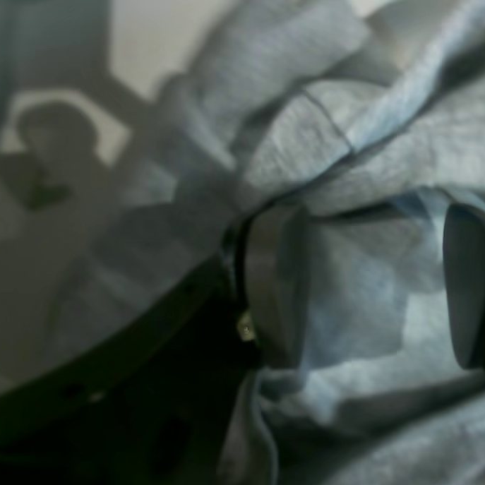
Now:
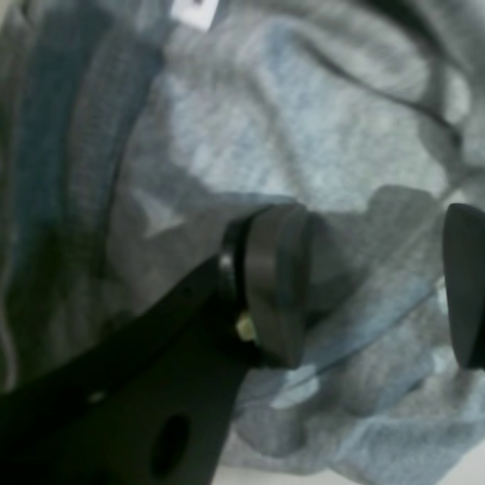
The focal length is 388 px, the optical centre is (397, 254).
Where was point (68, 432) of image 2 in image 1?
on the gripper
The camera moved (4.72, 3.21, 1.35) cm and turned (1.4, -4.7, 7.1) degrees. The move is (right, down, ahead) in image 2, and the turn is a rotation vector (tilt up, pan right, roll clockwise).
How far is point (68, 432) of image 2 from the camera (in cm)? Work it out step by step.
In image 1: it moves with the camera, so can't triangulate
Estimated depth ≈ 4.6 cm
